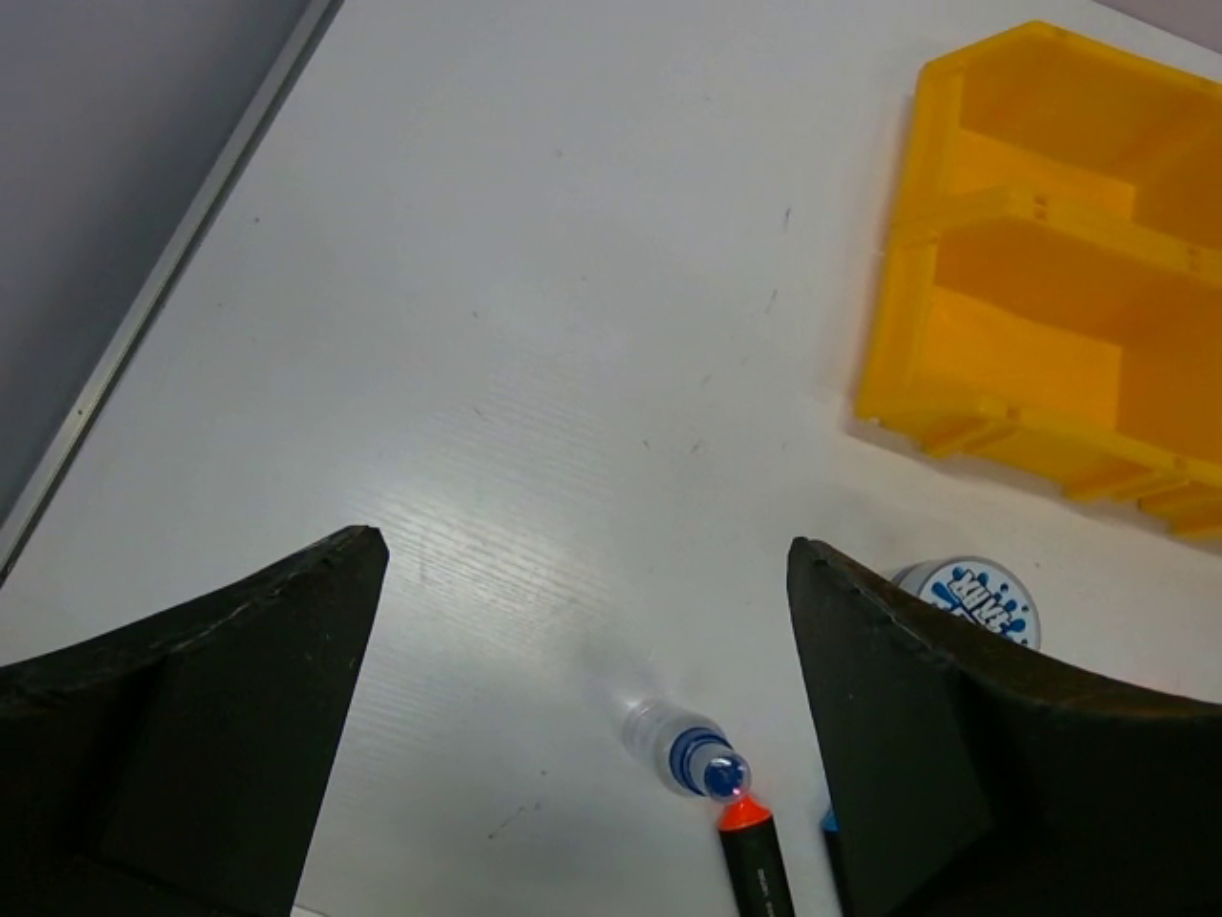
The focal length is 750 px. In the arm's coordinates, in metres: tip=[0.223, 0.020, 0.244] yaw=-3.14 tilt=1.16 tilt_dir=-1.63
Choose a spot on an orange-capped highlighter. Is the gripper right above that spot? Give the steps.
Orange-capped highlighter: pixel (745, 826)
Spot straight below the gripper: (530, 624)
Error right in the image ≈ 0.105 m
Error up in the image ≈ -0.093 m
Image right, in the arm's axes = (cos(yaw), sin(yaw)) = (cos(-3.14), sin(-3.14)) = (-1.000, -0.002)
Image up, in the arm's axes = (-sin(yaw), cos(yaw)) = (0.002, -1.000)
Move = error right × image right + error up × image up = 0.105 × (-1.000, -0.002) + (-0.093) × (0.002, -1.000) = (-0.105, 0.093) m
New position = tip + move = (0.223, 0.020) + (-0.105, 0.093) = (0.118, 0.113) m
Length of the move = √((-0.105)² + 0.093²) = 0.140 m
Lined up (within 0.02 m)? 0.140 ≥ 0.02, so no
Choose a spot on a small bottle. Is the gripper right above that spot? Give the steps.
Small bottle: pixel (680, 744)
Spot straight below the gripper: (530, 624)
Error right in the image ≈ 0.052 m
Error up in the image ≈ -0.048 m
Image right, in the arm's axes = (cos(yaw), sin(yaw)) = (cos(-3.14), sin(-3.14)) = (-1.000, -0.002)
Image up, in the arm's axes = (-sin(yaw), cos(yaw)) = (0.002, -1.000)
Move = error right × image right + error up × image up = 0.052 × (-1.000, -0.002) + (-0.048) × (0.002, -1.000) = (-0.052, 0.048) m
New position = tip + move = (0.223, 0.020) + (-0.052, 0.048) = (0.171, 0.068) m
Length of the move = √((-0.052)² + 0.048²) = 0.071 m
Lined up (within 0.02 m)? 0.071 ≥ 0.02, so no
